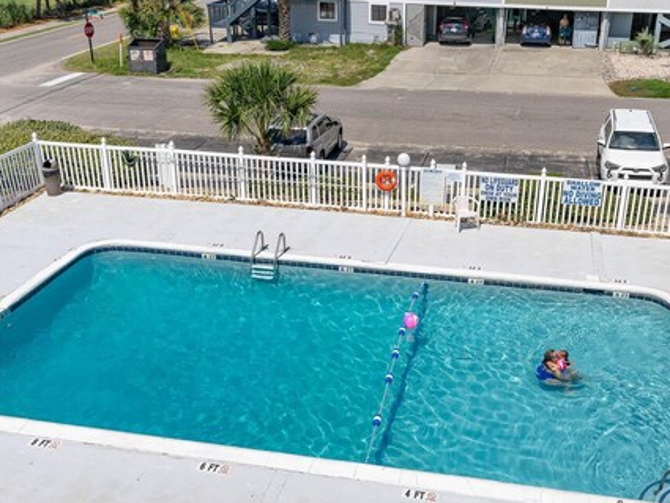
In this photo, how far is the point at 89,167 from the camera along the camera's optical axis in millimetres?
20375

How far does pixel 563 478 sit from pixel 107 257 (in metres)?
11.1

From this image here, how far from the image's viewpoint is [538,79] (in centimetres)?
3482

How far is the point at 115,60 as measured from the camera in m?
39.1

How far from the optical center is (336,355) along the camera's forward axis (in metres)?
13.7

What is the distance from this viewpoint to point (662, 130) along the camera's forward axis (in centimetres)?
2661

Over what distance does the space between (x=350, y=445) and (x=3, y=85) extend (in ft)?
97.7

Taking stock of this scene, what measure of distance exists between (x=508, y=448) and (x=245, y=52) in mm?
32823

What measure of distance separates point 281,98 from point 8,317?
29.2 feet

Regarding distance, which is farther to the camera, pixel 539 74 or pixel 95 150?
pixel 539 74

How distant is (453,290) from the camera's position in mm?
15382

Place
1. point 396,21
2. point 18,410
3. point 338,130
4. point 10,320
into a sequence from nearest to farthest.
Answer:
point 18,410, point 10,320, point 338,130, point 396,21

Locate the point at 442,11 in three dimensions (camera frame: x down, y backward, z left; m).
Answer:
(-13.69, -43.08, -6.13)

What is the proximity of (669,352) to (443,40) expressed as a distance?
32.0 meters

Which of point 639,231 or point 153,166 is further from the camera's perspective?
point 153,166

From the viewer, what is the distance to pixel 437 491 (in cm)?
989

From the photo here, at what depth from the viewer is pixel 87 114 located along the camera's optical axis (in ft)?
99.3

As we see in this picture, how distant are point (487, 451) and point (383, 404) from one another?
193 cm

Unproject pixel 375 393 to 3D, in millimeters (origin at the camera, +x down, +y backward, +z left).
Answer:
(2362, -12635, -688)

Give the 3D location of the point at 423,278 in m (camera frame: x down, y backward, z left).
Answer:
(0.56, -15.76, -1.85)

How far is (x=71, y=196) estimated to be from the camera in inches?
797

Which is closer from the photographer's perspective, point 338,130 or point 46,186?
point 46,186

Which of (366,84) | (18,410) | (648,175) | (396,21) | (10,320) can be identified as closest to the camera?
(18,410)
